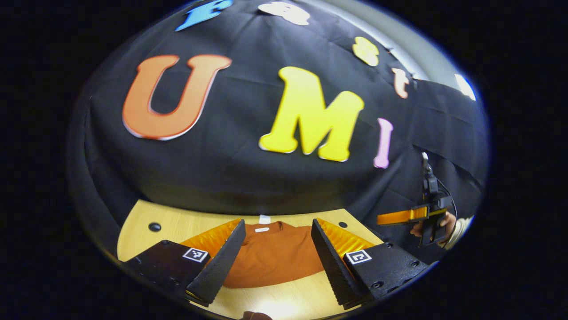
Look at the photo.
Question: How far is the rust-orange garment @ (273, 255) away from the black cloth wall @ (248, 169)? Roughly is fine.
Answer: 12 inches

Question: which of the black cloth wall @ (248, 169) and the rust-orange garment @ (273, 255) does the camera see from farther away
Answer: the black cloth wall

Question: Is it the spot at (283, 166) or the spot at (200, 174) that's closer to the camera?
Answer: the spot at (200, 174)

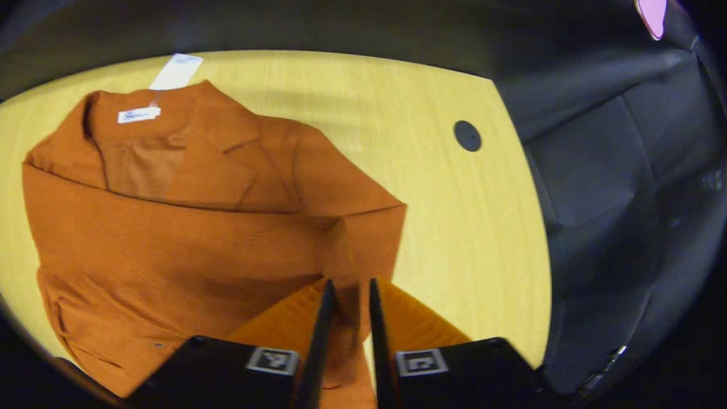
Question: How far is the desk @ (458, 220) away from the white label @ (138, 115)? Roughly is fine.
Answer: 16 inches

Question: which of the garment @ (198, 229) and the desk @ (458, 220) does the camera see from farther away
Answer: the desk

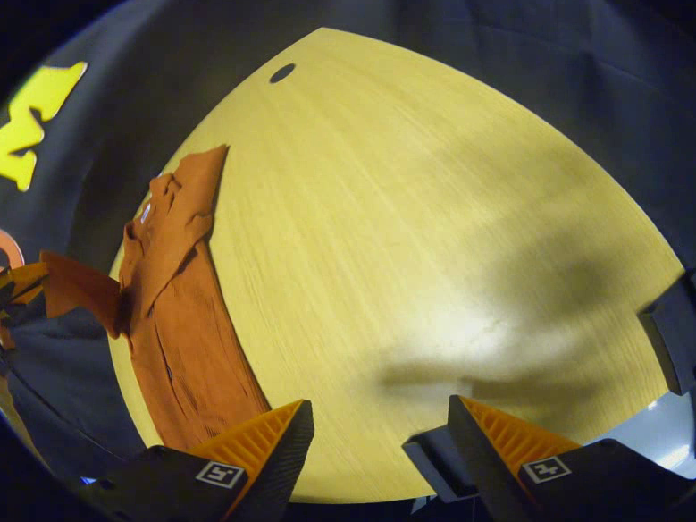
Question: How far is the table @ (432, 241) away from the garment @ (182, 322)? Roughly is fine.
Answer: 14 inches

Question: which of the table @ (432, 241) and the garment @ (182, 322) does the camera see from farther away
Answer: the garment

